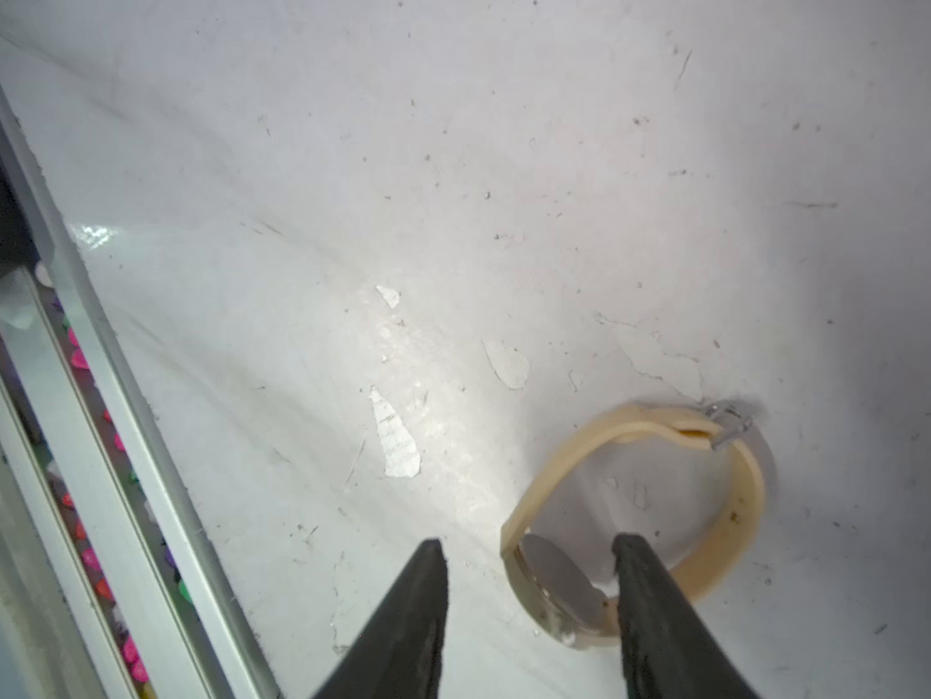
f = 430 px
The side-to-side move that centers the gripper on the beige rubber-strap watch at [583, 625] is 1.4 centimeters to the right.
